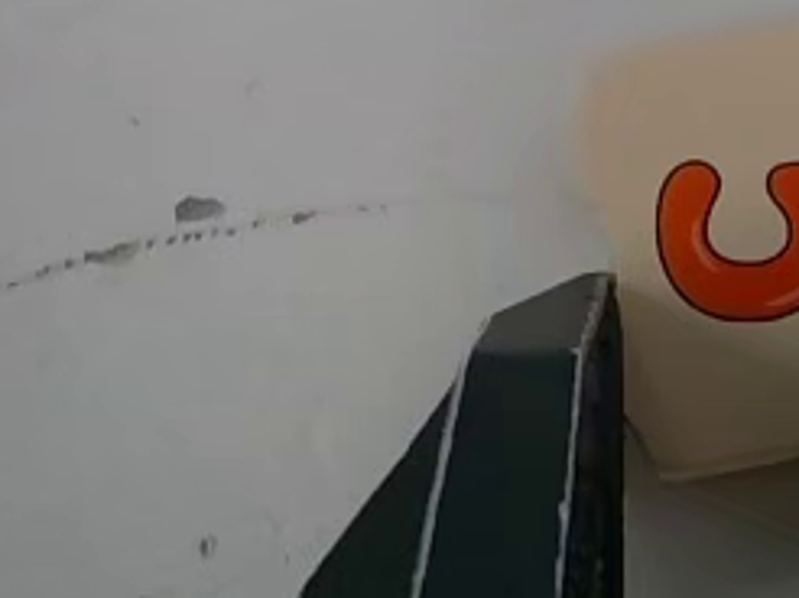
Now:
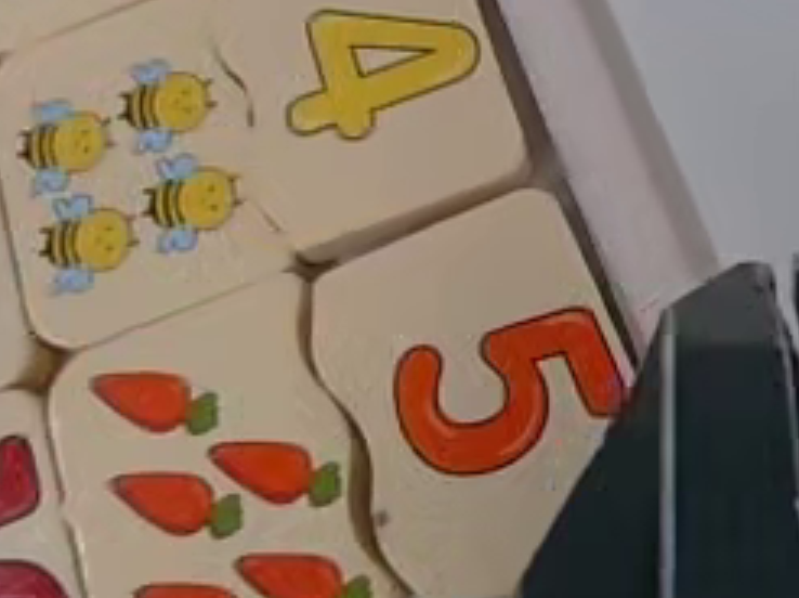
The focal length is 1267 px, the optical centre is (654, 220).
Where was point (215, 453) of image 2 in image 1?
out of view
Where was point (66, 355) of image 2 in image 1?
out of view
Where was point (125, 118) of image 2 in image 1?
out of view
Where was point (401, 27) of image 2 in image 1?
out of view
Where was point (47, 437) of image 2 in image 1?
out of view
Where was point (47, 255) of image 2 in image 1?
out of view
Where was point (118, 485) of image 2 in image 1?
out of view
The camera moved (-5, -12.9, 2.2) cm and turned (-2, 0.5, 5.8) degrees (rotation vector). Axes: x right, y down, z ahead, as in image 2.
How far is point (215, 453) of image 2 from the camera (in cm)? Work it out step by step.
In image 1: out of view, so can't triangulate
Depth ≈ 12.2 cm
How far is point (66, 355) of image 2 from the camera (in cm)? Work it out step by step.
In image 1: out of view, so can't triangulate
Depth ≈ 12.7 cm
